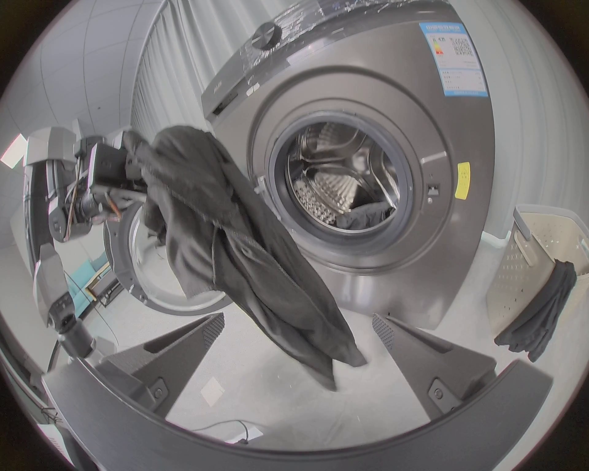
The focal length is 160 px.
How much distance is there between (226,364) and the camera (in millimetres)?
434

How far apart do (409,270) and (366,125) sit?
0.294m

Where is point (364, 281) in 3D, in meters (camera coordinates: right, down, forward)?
(0.188, 0.123, 0.402)

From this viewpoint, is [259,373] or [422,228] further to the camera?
[259,373]

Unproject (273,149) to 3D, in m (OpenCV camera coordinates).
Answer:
(-0.047, -0.190, 0.325)

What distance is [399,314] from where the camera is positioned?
386 millimetres

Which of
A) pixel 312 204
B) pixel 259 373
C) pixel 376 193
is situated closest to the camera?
pixel 259 373

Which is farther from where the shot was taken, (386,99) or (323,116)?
(323,116)

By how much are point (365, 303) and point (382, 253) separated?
0.212 metres

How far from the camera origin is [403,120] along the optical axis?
0.168 metres

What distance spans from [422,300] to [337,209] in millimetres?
475

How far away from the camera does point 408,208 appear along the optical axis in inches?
9.28

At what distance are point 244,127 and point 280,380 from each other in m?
0.684

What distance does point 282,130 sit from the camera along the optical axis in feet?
0.939

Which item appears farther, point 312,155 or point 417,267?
point 312,155

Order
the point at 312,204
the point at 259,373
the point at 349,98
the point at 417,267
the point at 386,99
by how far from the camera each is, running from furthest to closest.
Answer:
the point at 312,204
the point at 259,373
the point at 417,267
the point at 349,98
the point at 386,99

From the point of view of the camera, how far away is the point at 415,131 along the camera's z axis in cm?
16.8

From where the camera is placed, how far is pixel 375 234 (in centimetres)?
36.1

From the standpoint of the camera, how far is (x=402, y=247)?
29.0 cm

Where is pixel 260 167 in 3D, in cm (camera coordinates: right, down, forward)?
(-8.7, -17.5, 38.8)

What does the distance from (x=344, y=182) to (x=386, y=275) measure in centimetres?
39.3

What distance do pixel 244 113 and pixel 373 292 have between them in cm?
55.4

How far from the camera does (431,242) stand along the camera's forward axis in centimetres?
24.0
